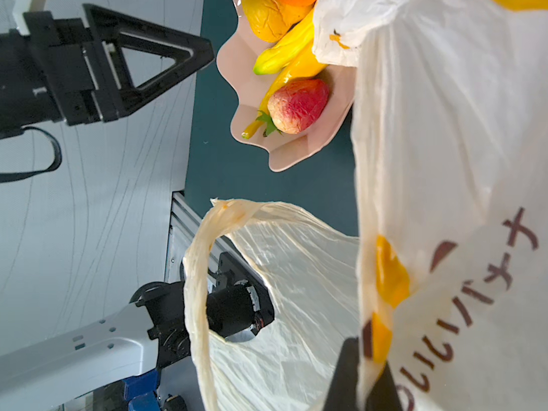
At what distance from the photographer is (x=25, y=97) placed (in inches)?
9.77

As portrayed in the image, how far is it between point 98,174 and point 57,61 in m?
0.519

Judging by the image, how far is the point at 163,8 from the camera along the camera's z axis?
642 millimetres

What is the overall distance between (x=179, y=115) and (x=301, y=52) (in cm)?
40.9

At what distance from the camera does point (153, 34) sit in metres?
0.244

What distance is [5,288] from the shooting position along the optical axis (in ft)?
2.442

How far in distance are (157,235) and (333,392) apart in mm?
814

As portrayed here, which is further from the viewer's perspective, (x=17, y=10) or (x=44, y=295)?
(x=44, y=295)

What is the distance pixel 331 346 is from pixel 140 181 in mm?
650

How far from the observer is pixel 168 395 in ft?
3.034

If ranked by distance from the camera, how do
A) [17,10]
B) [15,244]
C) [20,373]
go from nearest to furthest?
[17,10]
[20,373]
[15,244]

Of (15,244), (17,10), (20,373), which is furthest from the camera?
(15,244)

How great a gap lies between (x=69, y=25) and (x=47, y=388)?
31.0 centimetres

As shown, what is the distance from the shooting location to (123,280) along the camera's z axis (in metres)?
0.861

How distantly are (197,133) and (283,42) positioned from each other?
0.345 metres

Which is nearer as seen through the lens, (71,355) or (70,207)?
(71,355)

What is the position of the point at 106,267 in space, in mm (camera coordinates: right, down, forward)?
(-338, 115, 824)

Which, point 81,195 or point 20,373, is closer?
point 20,373

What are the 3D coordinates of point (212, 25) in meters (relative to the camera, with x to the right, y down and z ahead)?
(-0.106, -0.305, 0.624)

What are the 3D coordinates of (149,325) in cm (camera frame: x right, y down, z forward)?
(-13.0, 12.2, 43.0)

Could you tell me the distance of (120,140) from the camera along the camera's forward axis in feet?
2.335

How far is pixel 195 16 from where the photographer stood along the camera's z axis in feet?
2.200

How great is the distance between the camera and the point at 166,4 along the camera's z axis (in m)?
0.641
